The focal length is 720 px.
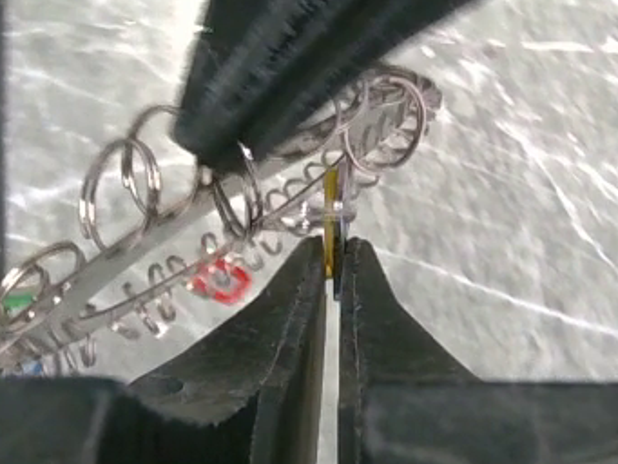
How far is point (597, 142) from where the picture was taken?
493 mm

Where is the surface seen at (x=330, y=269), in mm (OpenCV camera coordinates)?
(4, 7, 138)

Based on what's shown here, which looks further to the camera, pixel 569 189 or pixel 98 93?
pixel 569 189

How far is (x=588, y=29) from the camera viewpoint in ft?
1.665

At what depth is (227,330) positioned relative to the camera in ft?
0.321

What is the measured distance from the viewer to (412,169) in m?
0.445

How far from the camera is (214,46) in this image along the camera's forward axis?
11.5 cm

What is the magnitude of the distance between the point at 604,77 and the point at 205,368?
0.497 m

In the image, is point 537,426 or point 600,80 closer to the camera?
point 537,426

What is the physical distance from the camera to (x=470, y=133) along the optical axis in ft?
1.517

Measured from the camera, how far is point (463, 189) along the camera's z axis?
45.4cm

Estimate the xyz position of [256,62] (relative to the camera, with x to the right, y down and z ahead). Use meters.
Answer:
(-0.008, -0.025, 0.105)

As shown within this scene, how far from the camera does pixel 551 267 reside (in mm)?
465

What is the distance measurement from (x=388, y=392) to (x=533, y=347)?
0.444 meters

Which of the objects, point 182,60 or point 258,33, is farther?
point 182,60

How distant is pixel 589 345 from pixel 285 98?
410mm

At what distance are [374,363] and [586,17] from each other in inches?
19.71
